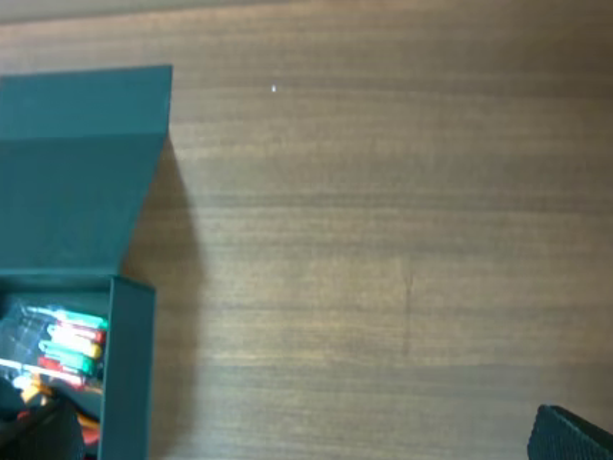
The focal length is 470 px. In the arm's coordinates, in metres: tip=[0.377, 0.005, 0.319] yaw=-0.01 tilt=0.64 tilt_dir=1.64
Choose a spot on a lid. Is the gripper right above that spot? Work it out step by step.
Lid: pixel (36, 216)
Going straight down, the gripper lands at: (330, 369)
Error right in the picture ~ -0.265 m
Error up in the picture ~ 0.133 m
Picture right, in the arm's axes = (cos(yaw), sin(yaw)) = (cos(-0.01), sin(-0.01)) = (1.000, -0.010)
Picture up, in the arm's axes = (-sin(yaw), cos(yaw)) = (0.010, 1.000)
Move = error right * picture right + error up * picture up = -0.265 * (1.000, -0.010) + 0.133 * (0.010, 1.000) = (-0.264, 0.136) m
New position = tip + move = (0.377, 0.005) + (-0.264, 0.136) = (0.113, 0.141) m
Distance to move = sqrt((-0.264)**2 + 0.136**2) = 0.297 m
Lined up (within 0.02 m)? 0.297 >= 0.02, so no
